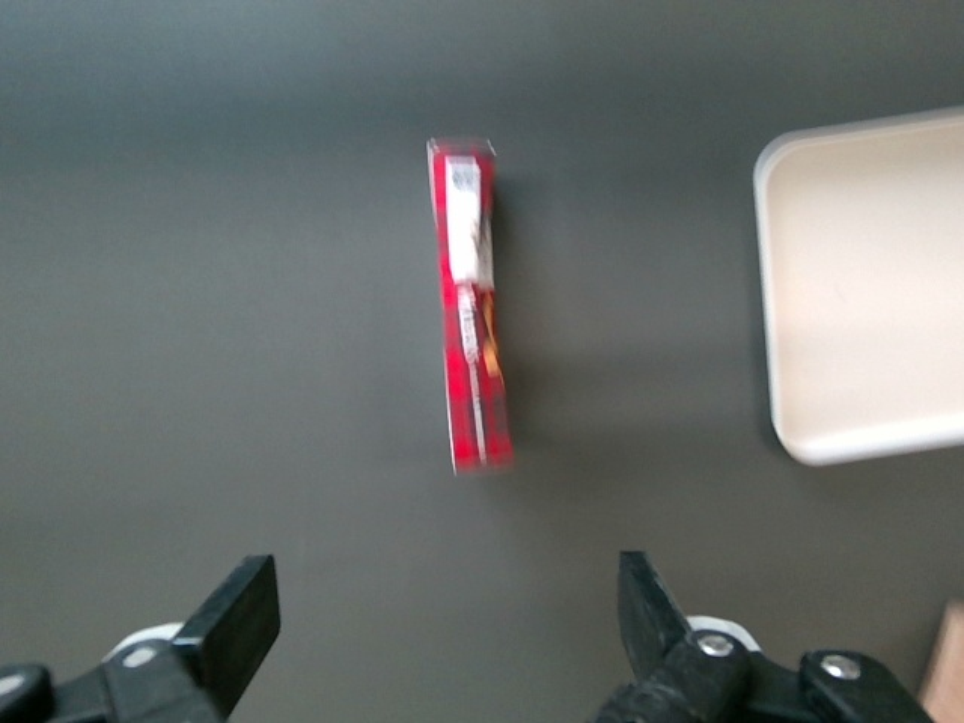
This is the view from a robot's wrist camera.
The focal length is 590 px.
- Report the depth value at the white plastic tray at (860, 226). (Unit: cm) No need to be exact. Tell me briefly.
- The white plastic tray at (860, 226) is at a depth of 48 centimeters.
